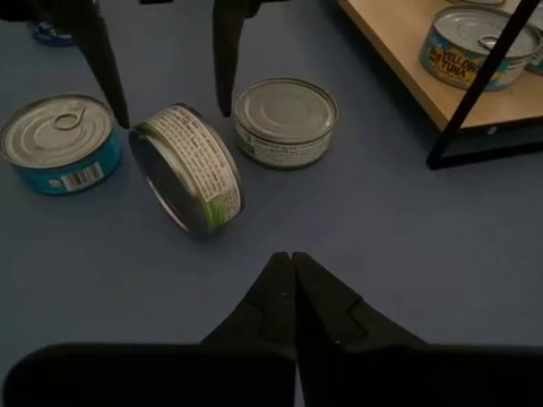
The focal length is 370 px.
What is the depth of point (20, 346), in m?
0.22
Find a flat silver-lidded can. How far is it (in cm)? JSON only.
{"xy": [285, 119], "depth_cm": 29.9}
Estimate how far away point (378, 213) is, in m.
0.28
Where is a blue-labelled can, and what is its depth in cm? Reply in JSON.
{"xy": [60, 143], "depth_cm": 28.0}
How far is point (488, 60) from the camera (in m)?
0.24
